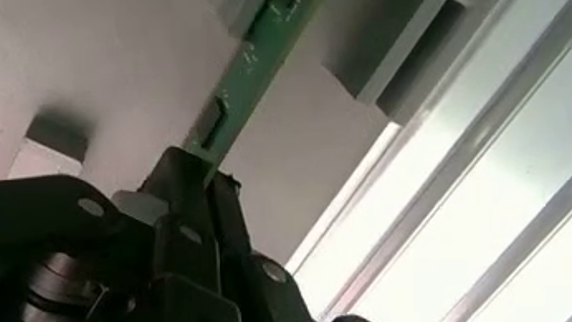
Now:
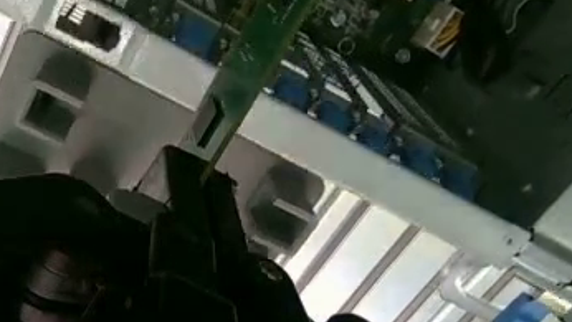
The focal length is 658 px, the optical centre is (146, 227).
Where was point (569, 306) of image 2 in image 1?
out of view
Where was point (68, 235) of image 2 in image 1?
on the gripper
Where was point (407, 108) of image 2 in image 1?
out of view
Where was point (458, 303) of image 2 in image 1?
out of view
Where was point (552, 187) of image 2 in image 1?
out of view
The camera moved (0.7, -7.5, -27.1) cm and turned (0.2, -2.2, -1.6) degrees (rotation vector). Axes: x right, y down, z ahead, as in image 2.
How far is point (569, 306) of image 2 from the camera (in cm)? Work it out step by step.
Same point in image 1: out of view, so can't triangulate
Estimated depth ≈ 25.6 cm
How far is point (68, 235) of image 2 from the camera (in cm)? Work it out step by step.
Same point in image 1: it moves with the camera, so can't triangulate
Estimated depth ≈ 10.6 cm
